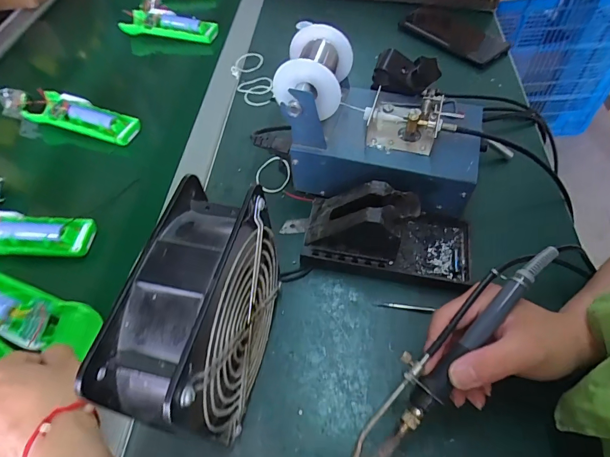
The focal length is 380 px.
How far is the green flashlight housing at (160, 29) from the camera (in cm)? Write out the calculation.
Opposite edges: (118, 22), (217, 34)
Actual size ≈ 17.7 cm
Size in pixels = √((217 − 118)² + (34 − 22)²) = 100 px
Distance = focal length × actual size ÷ size in pixels = 380 × 17.7 ÷ 100 = 67.3 cm
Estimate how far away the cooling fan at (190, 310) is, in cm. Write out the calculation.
Opposite edges: (253, 185), (180, 428)
Actual size ≈ 18.4 cm
Size in pixels = √((253 − 180)² + (428 − 185)²) = 254 px
Distance = focal length × actual size ÷ size in pixels = 380 × 18.4 ÷ 254 = 27.5 cm
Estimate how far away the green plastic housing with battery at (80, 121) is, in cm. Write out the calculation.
Opposite edges: (23, 110), (133, 139)
Actual size ≈ 15.9 cm
Size in pixels = √((133 − 23)² + (139 − 110)²) = 114 px
Distance = focal length × actual size ÷ size in pixels = 380 × 15.9 ÷ 114 = 53.0 cm
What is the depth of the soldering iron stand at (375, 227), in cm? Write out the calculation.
Opposite edges: (281, 226), (469, 255)
Actual size ≈ 18.2 cm
Size in pixels = √((469 − 281)² + (255 − 226)²) = 190 px
Distance = focal length × actual size ÷ size in pixels = 380 × 18.2 ÷ 190 = 36.4 cm
